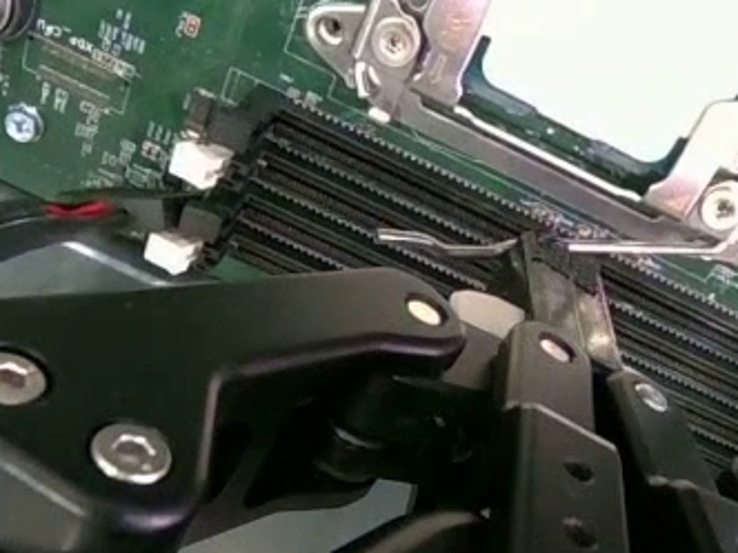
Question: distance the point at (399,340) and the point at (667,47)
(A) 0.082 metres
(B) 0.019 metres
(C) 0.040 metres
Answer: (A) 0.082 metres

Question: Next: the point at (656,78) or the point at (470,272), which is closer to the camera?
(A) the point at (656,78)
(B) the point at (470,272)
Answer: (A) the point at (656,78)

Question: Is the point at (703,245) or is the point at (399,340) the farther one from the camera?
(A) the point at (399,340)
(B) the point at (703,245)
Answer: (B) the point at (703,245)

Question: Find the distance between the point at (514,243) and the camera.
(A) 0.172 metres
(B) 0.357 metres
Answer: (A) 0.172 metres

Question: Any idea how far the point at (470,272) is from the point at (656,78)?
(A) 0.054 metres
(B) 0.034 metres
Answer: (A) 0.054 metres

